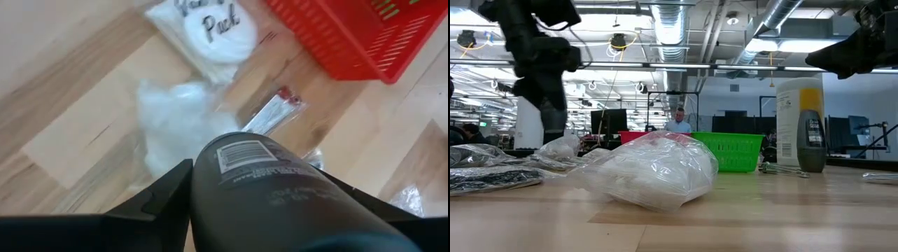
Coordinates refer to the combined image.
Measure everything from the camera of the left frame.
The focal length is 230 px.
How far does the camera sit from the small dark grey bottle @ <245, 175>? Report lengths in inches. It's roughly 2.9 in from the lens.
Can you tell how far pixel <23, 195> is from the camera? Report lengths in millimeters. I'd estimate 162 mm.
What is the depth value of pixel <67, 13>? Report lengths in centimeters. Maybe 17.4 cm.
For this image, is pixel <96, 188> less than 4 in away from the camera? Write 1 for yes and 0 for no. 0
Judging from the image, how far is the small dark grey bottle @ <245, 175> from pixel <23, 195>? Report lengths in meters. Estimated: 0.180 m.
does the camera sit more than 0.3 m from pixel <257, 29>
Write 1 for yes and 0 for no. 0
